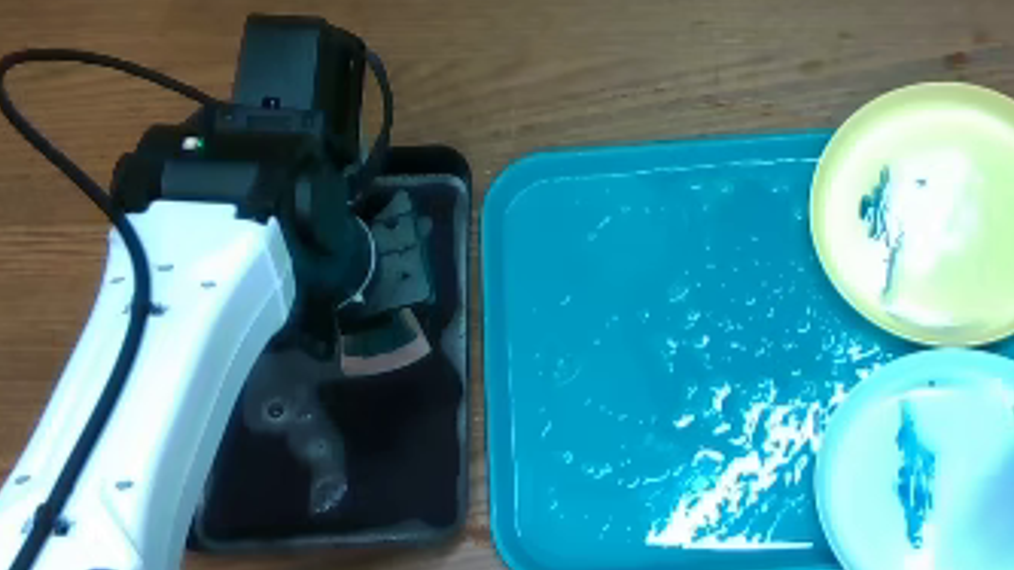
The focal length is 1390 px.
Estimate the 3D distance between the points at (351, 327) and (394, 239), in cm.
5.5
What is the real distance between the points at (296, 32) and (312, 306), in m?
0.142
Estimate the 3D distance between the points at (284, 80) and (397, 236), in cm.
13.5
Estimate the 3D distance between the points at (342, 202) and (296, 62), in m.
0.073
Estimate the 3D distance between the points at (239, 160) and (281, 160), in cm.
1.7
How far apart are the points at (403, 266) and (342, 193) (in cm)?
13.0
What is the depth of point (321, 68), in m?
0.657
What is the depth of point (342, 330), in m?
0.749
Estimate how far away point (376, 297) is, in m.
0.745
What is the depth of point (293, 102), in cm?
64.0
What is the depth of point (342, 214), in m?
0.625
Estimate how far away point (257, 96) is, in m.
0.641
